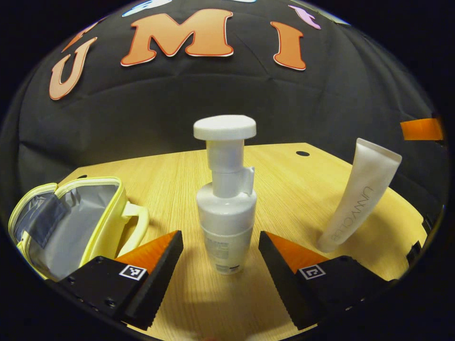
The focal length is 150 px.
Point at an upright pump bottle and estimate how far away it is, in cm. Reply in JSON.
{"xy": [226, 209], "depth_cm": 9.8}
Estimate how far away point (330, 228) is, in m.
0.149
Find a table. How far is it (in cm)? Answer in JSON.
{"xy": [287, 189], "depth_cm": 31.4}
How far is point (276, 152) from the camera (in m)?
0.531
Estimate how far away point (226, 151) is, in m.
0.084
